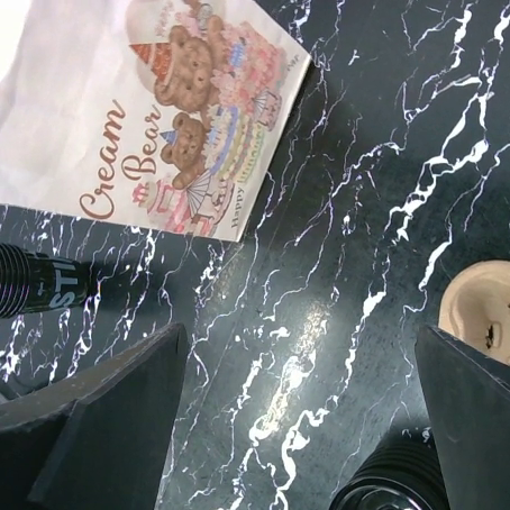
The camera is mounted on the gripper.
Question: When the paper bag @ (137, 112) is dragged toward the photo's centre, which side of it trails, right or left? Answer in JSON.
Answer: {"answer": "left"}

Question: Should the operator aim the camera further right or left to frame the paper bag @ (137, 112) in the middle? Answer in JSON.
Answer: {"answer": "left"}

